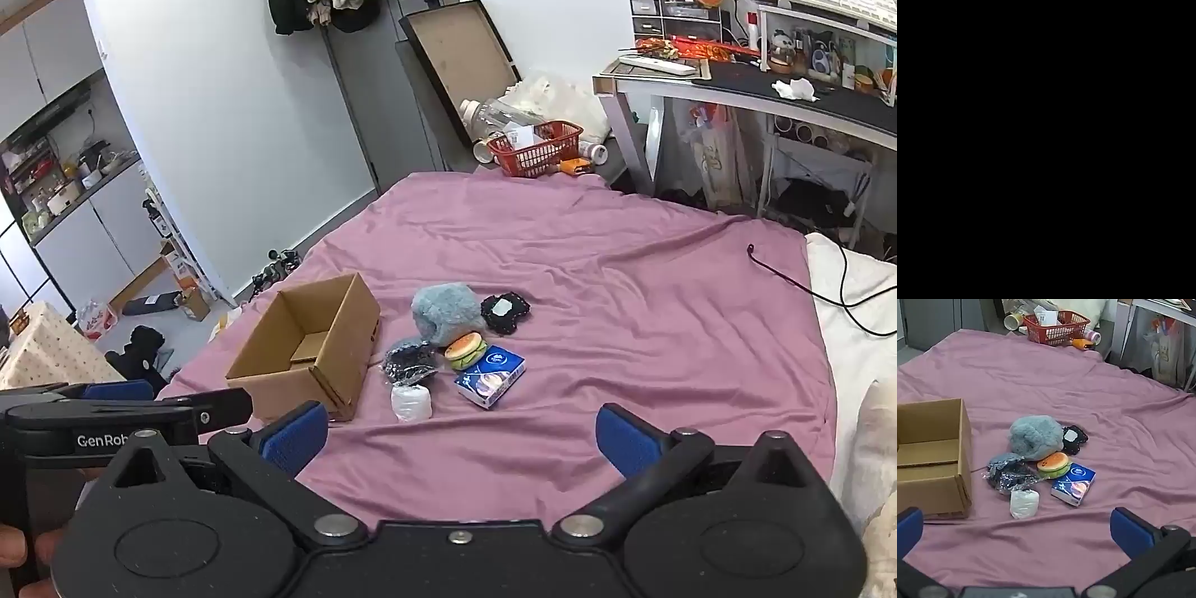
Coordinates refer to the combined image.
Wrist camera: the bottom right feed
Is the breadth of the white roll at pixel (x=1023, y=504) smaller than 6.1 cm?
yes
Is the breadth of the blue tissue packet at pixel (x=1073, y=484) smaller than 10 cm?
yes
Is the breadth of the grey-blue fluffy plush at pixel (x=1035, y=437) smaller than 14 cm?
yes
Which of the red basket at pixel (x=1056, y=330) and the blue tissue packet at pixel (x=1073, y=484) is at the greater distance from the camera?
The red basket is further away.
